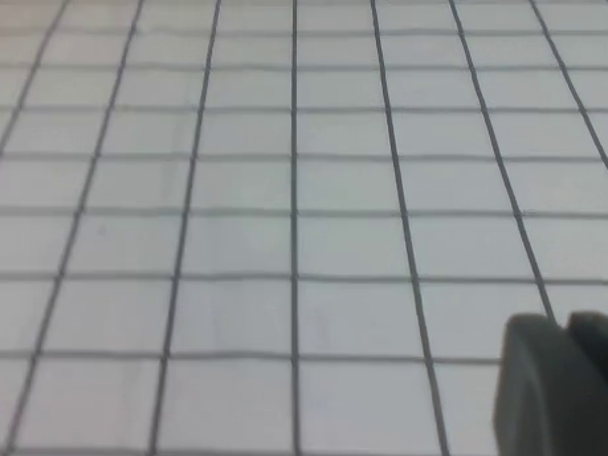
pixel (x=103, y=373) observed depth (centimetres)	28.5
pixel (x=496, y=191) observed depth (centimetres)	35.9
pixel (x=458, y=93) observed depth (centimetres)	41.8
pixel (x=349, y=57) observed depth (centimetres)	44.4
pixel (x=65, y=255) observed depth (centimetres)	32.9
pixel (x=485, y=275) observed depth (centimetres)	32.1
